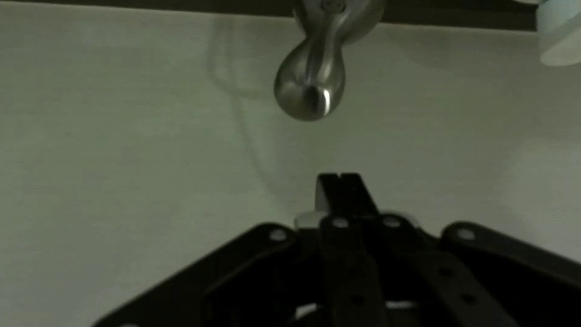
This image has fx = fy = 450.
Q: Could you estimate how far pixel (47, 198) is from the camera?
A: About 39.1 cm.
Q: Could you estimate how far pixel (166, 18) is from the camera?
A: About 36.5 cm.
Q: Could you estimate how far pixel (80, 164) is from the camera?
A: About 38.6 cm.
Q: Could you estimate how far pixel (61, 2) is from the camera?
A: About 36.8 cm.
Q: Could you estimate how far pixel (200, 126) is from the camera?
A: About 37.6 cm.
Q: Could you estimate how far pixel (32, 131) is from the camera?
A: About 38.4 cm.
